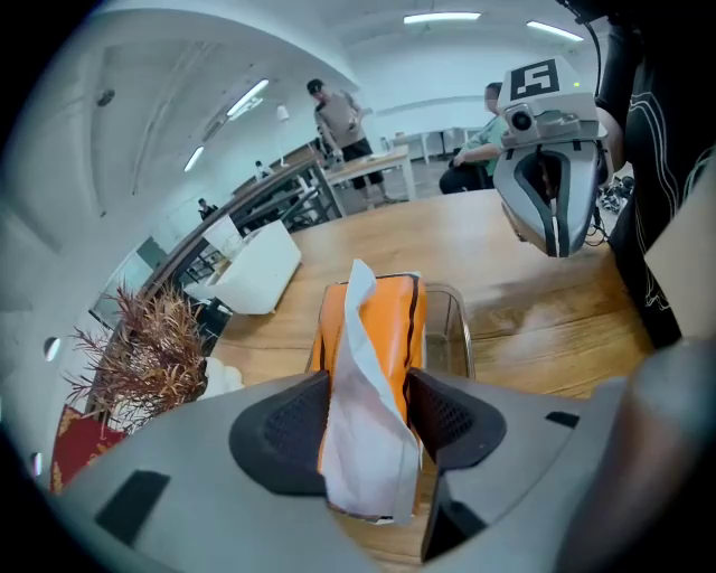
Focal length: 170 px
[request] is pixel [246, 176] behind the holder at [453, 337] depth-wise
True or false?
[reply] true
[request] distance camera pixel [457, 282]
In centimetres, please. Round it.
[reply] Its depth is about 27 cm.
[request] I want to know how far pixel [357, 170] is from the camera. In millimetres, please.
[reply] Looks like 1360 mm.
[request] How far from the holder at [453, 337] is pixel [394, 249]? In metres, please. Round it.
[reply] They're about 0.23 m apart.
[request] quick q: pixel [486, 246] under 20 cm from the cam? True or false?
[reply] false
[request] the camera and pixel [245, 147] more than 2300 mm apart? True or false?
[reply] true
